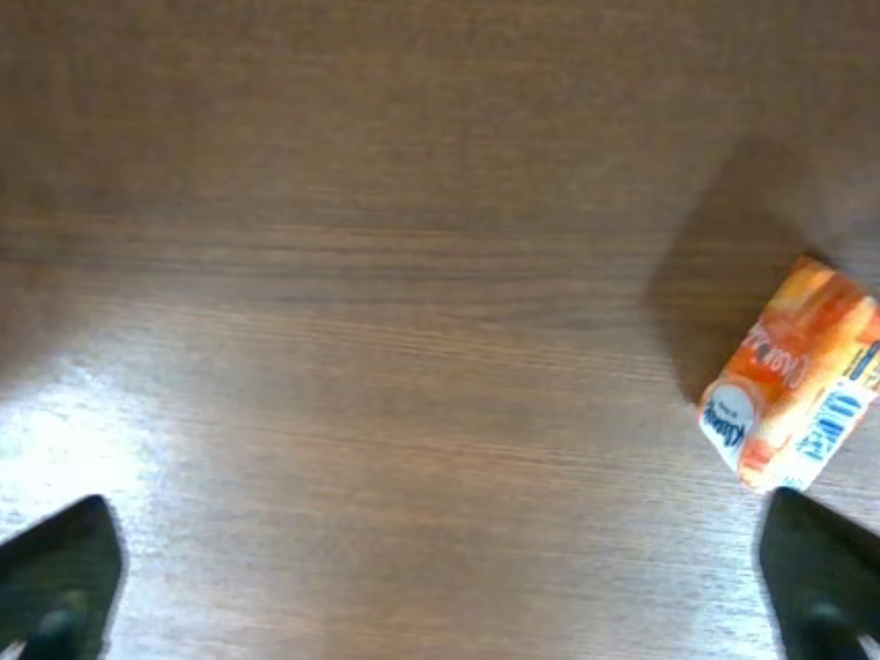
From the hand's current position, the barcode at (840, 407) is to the right.
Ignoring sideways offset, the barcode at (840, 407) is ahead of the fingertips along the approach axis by 10.2 cm.
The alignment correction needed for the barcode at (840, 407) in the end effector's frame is 12.7 cm right and 5.3 cm down.
